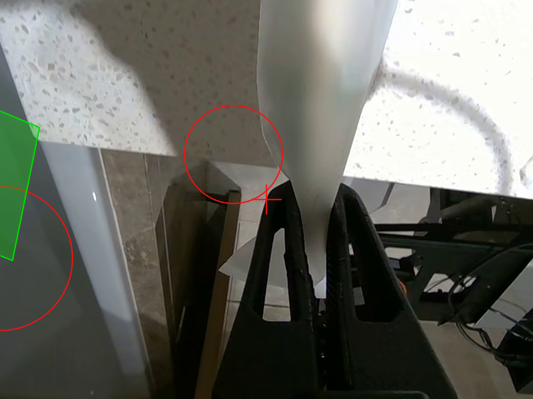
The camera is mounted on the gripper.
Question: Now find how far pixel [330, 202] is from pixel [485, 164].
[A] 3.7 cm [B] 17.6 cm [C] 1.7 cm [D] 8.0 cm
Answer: [B] 17.6 cm

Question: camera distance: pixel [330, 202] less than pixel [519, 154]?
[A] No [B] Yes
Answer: [B] Yes

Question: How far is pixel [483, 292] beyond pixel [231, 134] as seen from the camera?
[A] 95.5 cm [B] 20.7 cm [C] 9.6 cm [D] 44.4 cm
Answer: [B] 20.7 cm

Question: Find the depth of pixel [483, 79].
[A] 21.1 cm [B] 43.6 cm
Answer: [A] 21.1 cm

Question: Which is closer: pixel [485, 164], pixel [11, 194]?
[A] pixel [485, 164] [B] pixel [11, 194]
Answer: [A] pixel [485, 164]

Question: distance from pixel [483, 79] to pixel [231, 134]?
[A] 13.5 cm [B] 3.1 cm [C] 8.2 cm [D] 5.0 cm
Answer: [A] 13.5 cm

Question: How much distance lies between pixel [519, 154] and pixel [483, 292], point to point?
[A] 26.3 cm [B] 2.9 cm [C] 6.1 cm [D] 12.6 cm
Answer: [A] 26.3 cm

